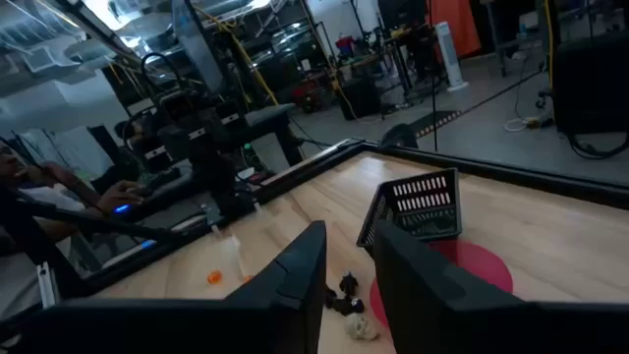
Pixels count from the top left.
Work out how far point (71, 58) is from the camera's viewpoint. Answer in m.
3.75
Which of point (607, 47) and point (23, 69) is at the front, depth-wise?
point (607, 47)
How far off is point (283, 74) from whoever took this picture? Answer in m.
4.77
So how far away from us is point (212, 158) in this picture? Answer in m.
0.67
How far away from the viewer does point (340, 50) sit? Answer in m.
4.62
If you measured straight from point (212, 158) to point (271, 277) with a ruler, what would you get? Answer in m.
0.65
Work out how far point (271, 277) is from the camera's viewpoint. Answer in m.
0.07
